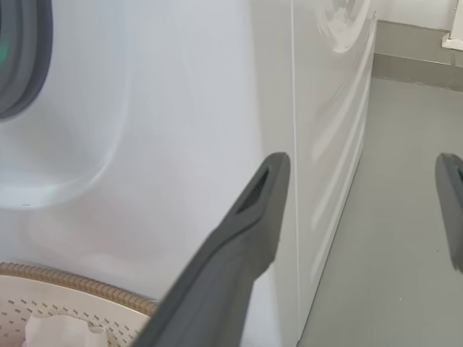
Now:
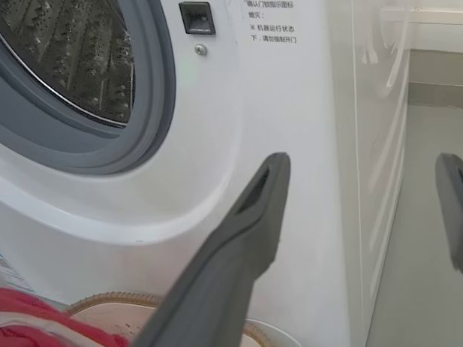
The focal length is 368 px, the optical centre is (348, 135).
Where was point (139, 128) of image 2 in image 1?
[12, 60]
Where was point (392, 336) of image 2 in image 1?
[334, 322]
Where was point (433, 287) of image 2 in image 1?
[382, 270]
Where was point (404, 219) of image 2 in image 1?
[358, 197]
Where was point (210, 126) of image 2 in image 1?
[99, 61]
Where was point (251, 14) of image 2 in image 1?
out of view
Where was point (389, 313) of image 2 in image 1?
[332, 296]
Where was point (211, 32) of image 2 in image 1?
out of view
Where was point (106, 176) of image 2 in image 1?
out of view
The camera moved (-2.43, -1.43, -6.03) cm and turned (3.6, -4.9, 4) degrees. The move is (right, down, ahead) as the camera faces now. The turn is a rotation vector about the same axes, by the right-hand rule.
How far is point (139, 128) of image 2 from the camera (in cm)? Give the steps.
Match in image 1: (12, 60)
Lens distortion: too large to triangulate
Depth by eye ≈ 32.1 cm
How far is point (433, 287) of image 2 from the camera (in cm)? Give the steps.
Match in image 1: (382, 270)
Lens distortion: small
Without the rotation = (382, 270) rotated by (-3.6, 4.9, -4) degrees = (426, 295)
Shift in y = 295 − 287 = 8 px, too small to triangulate
Depth by eye ≈ 60.4 cm
